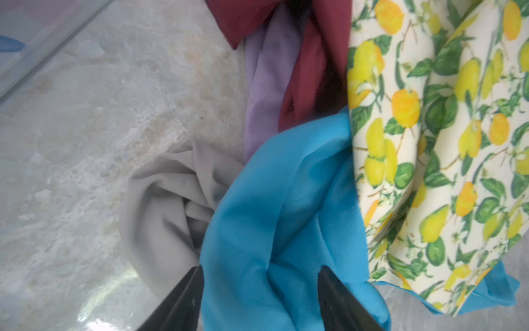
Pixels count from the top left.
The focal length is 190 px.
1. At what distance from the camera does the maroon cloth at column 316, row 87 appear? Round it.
12 centimetres
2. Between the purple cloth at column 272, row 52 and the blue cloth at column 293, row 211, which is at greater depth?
The purple cloth
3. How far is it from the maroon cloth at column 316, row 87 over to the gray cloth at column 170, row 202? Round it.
13 centimetres
